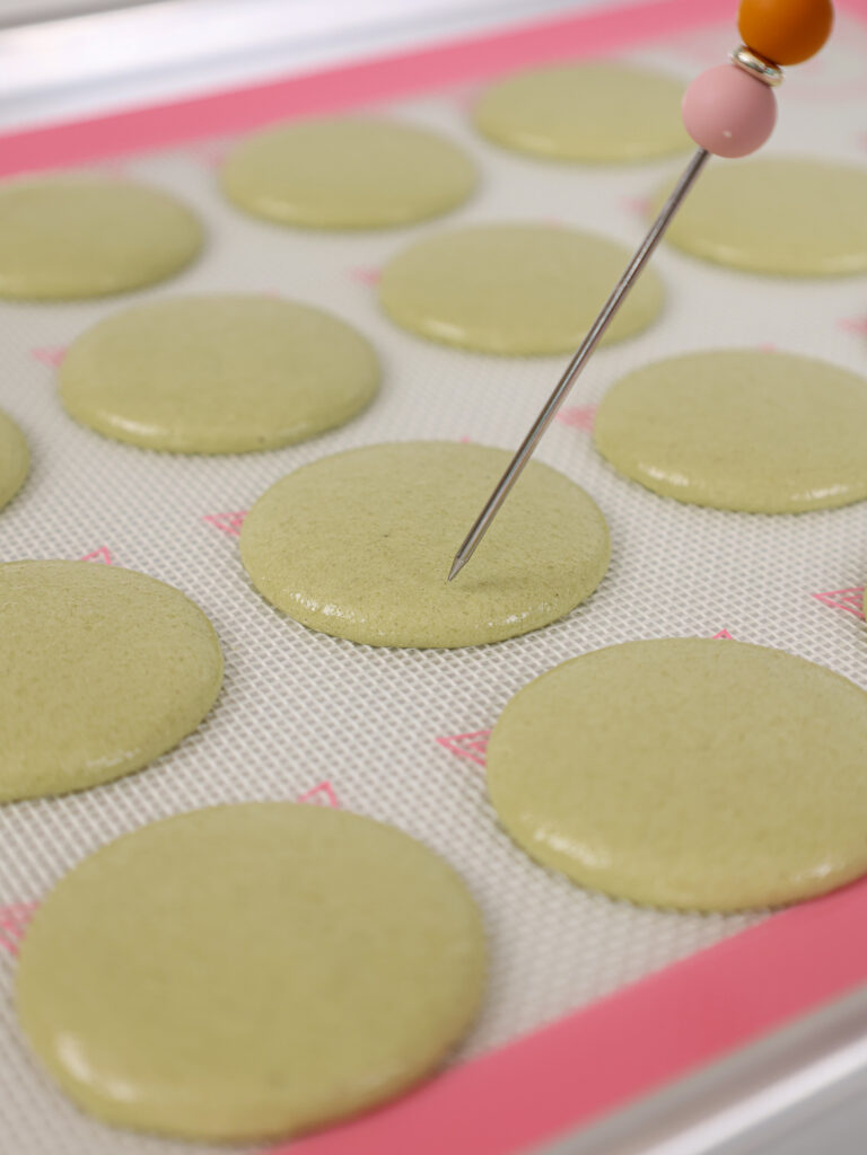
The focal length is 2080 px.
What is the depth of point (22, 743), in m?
0.315
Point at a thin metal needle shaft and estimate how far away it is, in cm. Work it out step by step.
Location: (577, 367)
Opposite edges: (448, 578), (706, 151)
Size in pixels = sqrt((706 - 448)^2 + (578 - 151)^2) = 499 px
True size ≈ 7.6 cm
Distance = focal length * true size / size in pixels = 2080 * 7.6 / 499 = 31.7 cm
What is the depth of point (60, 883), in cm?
29.3
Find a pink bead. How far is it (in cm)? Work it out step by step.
Location: (728, 111)
Opposite edges: (685, 91), (771, 132)
Size in pixels = sqrt((771 - 685)^2 + (132 - 91)^2) = 95 px
True size ≈ 1.3 cm
Distance = focal length * true size / size in pixels = 2080 * 1.3 / 95 = 28.5 cm
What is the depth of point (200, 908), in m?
0.287
